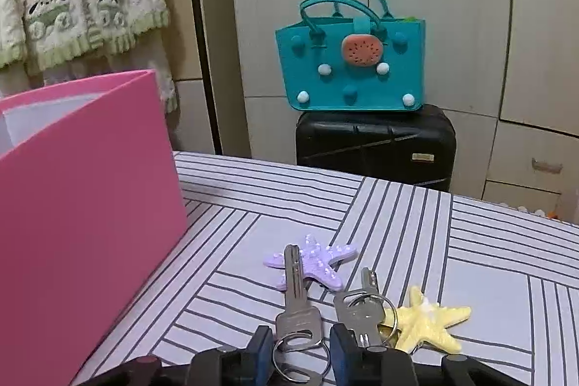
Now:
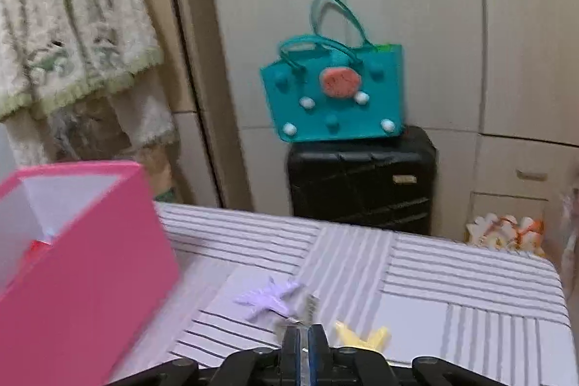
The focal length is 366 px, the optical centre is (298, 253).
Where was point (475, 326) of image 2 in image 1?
[557, 301]
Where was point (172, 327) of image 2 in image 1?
[182, 291]
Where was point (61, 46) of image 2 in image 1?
[63, 0]
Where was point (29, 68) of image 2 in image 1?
[27, 21]
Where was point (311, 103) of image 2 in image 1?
[328, 69]
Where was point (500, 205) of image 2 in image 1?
[513, 195]
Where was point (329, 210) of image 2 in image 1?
hidden
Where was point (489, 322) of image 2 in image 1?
[571, 298]
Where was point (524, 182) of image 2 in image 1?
[539, 174]
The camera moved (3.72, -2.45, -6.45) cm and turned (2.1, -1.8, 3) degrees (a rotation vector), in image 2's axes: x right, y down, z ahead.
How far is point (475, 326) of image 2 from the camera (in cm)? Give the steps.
Same point in image 1: (557, 301)
Lens distortion: too large to triangulate
Estimated depth ≈ 23.6 cm
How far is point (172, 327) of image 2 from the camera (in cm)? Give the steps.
Same point in image 1: (182, 291)
Lens distortion: too large to triangulate
Estimated depth ≈ 26.6 cm
